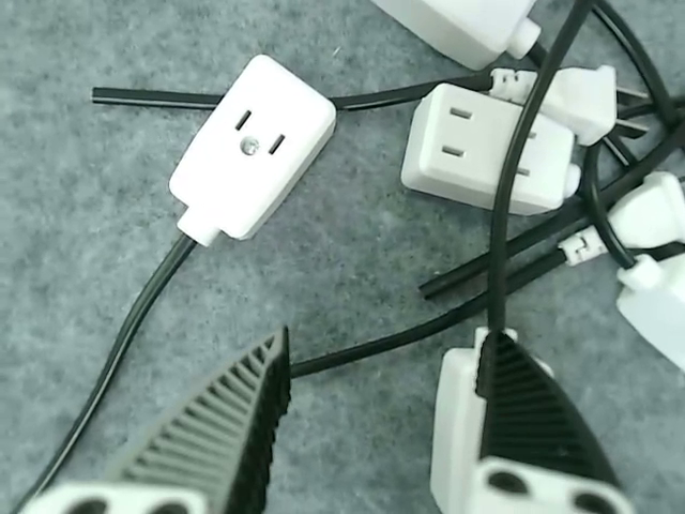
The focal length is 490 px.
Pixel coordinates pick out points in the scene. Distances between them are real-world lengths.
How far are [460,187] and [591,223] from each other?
1.66 inches

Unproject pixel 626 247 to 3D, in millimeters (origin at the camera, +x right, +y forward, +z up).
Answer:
(82, 136, 1)

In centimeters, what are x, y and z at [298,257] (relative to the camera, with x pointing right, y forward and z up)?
(-0.9, 13.2, -0.1)

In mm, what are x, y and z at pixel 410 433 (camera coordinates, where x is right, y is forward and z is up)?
(22, 139, -51)

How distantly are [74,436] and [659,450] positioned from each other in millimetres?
167

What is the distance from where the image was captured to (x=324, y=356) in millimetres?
132

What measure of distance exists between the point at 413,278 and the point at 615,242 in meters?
0.056

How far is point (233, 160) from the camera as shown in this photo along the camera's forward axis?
0.389ft

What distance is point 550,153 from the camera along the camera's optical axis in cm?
12.8

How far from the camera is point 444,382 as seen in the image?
5.03 inches

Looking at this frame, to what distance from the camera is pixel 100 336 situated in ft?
0.428

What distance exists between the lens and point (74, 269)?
12.9cm

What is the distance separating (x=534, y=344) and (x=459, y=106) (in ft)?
0.229

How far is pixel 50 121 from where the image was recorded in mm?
126

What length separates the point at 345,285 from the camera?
13.3 cm

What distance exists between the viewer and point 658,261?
0.441 ft

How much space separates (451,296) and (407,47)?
0.069m
